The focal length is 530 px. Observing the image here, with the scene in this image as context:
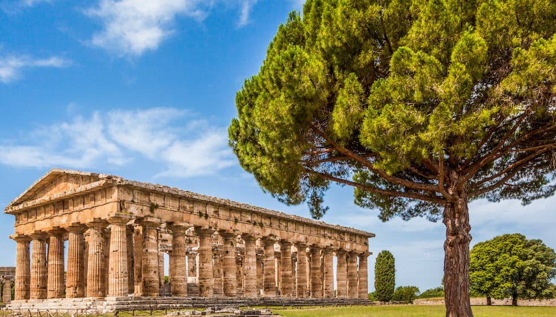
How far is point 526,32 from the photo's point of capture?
17.0m

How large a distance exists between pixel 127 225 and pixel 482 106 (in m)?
23.7

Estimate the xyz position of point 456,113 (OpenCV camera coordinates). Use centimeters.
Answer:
(570, -145, 1714)

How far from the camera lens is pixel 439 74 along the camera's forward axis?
1663 cm

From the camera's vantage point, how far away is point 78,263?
33.3 m

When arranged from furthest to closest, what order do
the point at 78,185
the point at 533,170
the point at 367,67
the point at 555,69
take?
the point at 78,185, the point at 533,170, the point at 367,67, the point at 555,69

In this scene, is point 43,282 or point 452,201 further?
point 43,282

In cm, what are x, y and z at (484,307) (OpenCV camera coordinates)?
(1664, 1197, 4276)

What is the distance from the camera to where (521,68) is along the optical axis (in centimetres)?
1632

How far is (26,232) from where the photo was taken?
3704 centimetres

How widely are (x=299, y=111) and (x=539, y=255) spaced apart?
39635 millimetres

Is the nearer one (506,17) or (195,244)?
(506,17)

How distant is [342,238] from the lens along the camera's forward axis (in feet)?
167

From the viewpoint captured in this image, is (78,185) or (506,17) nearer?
(506,17)

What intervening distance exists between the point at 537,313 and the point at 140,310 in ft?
76.3

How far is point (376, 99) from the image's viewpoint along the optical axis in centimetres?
1731

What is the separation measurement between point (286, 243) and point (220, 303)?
10.9m

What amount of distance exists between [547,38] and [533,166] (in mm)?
6581

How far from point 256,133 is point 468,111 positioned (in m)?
7.58

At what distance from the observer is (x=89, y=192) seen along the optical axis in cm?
3210

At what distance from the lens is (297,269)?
52.4 m

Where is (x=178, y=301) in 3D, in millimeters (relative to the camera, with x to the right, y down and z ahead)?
(-5901, 8526, 31447)

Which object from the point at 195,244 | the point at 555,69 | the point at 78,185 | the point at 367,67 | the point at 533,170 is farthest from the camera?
the point at 195,244
